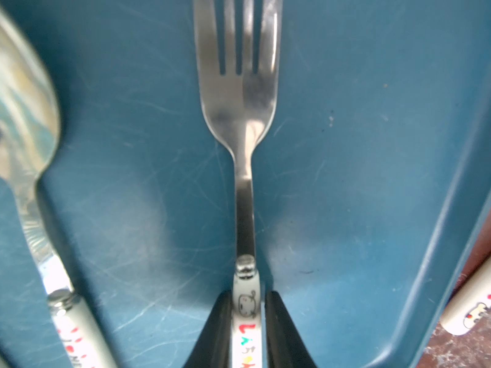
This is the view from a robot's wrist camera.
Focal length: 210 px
I'm trying to aim at the fork — tell me the sideways and up/down shift. Use mm. Number only. Use signs: + is right and up. -> -3, 81
left or right of the gripper, the spoon located at (7, 121)? -> left
How much left-right adjustment before the fingers are lined up with the blue tray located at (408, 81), in mm? Number only. Positive means right. -> 57
In the approach direction, what's the distance between the fingertips and the fork, in mm? Number only. -> 7
gripper pushed 30 millimeters where it points... still short of the blue tray? -> No.
